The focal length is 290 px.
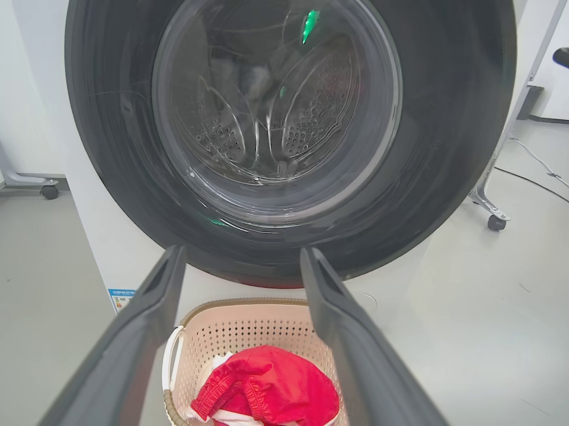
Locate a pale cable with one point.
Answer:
(562, 183)

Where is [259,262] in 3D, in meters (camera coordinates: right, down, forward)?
(-0.037, 0.073, 0.424)

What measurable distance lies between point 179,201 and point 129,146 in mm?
93

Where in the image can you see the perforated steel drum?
(307, 112)

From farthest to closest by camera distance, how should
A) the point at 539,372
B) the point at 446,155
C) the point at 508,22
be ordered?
the point at 539,372 > the point at 446,155 > the point at 508,22

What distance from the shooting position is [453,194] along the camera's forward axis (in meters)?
0.335

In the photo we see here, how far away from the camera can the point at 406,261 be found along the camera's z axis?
0.514 meters

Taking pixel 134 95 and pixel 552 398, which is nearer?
pixel 134 95

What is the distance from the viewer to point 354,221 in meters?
0.412

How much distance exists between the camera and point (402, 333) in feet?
2.105

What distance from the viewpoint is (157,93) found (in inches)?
14.11

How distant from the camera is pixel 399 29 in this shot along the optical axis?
31.0 centimetres

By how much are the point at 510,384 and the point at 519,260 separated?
1.616ft

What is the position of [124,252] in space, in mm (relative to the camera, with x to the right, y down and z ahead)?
(-261, 65, 444)

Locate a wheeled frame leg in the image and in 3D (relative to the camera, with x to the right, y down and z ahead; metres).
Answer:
[496, 221], at (0.716, 0.031, 1.061)

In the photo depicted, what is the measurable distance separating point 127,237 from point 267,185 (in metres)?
0.235

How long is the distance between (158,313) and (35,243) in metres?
0.976

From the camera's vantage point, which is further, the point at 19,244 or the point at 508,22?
the point at 19,244

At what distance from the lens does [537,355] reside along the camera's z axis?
0.632 meters

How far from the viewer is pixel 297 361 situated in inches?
17.51
